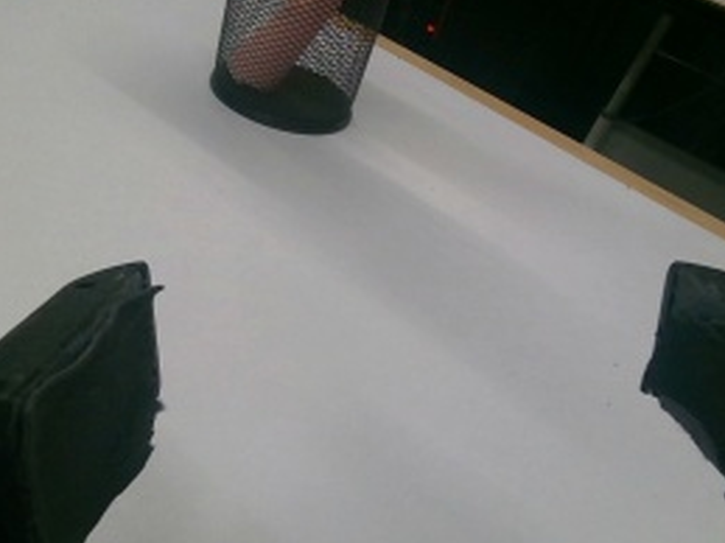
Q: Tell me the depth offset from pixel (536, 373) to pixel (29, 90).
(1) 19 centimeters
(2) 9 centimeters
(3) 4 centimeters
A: 3
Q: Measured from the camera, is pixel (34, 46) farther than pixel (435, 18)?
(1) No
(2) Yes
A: 1
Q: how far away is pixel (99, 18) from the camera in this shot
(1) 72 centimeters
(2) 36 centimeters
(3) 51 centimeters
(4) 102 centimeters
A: 2
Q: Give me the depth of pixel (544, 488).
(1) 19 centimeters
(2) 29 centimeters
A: 1
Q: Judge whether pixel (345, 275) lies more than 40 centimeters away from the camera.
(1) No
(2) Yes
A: 1
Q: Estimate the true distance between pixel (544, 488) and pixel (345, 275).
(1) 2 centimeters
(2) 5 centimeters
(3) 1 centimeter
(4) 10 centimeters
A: 4
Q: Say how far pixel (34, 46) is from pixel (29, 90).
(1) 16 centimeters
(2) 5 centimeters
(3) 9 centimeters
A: 2
